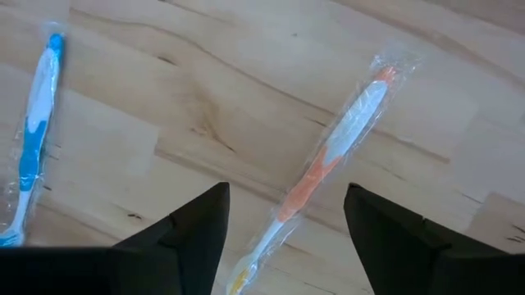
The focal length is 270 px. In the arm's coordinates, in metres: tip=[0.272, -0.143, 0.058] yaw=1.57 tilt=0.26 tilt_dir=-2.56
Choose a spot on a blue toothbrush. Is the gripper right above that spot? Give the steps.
Blue toothbrush: pixel (33, 140)
Where the gripper would land: (293, 160)
Error right in the image ≈ -0.194 m
Error up in the image ≈ 0.010 m
Image right, in the arm's axes = (cos(yaw), sin(yaw)) = (cos(1.57), sin(1.57)) = (0.001, 1.000)
Image up, in the arm's axes = (-sin(yaw), cos(yaw)) = (-1.000, 0.001)
Move = error right × image right + error up × image up = -0.194 × (0.001, 1.000) + 0.010 × (-1.000, 0.001) = (-0.010, -0.194) m
New position = tip + move = (0.272, -0.143) + (-0.010, -0.194) = (0.262, -0.337) m
Distance to move = √((-0.010)² + (-0.194)²) = 0.194 m
Lined up (within 0.02 m)? 0.194 ≥ 0.02, so no
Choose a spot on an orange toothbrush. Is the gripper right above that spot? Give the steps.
Orange toothbrush: pixel (329, 164)
Where the gripper would land: (293, 160)
Error right in the image ≈ 0.023 m
Error up in the image ≈ -0.002 m
Image right, in the arm's axes = (cos(yaw), sin(yaw)) = (cos(1.57), sin(1.57)) = (0.001, 1.000)
Image up, in the arm's axes = (-sin(yaw), cos(yaw)) = (-1.000, 0.001)
Move = error right × image right + error up × image up = 0.023 × (0.001, 1.000) + (-0.002) × (-1.000, 0.001) = (0.002, 0.023) m
New position = tip + move = (0.272, -0.143) + (0.002, 0.023) = (0.274, -0.120) m
Distance to move = √(0.002² + 0.023²) = 0.023 m
Lined up (within 0.02 m)? 0.023 ≥ 0.02, so no
